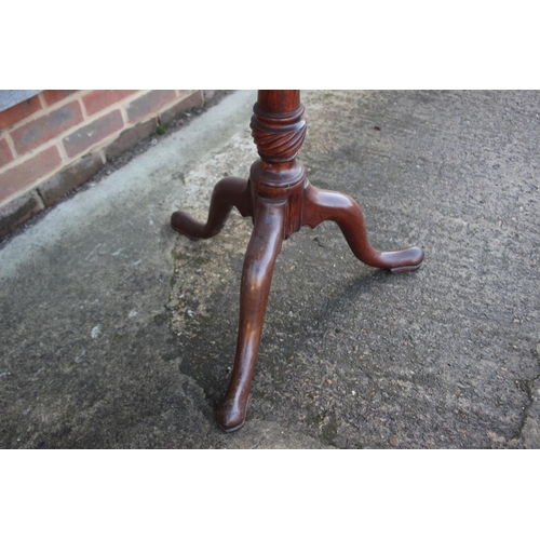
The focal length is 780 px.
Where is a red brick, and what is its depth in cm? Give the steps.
Pixel: (46, 127)
Opposite edges: (15, 144), (80, 108)
Apparent size = sqrt((80 - 15)^2 + (144 - 108)^2) = 74 px
Real size: about 16.7 cm
Depth = focal length * real size / apparent size = 780 * 16.7 / 74 = 176.0 cm
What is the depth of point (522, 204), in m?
1.830
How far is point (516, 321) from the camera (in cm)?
155.9
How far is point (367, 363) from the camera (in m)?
1.489
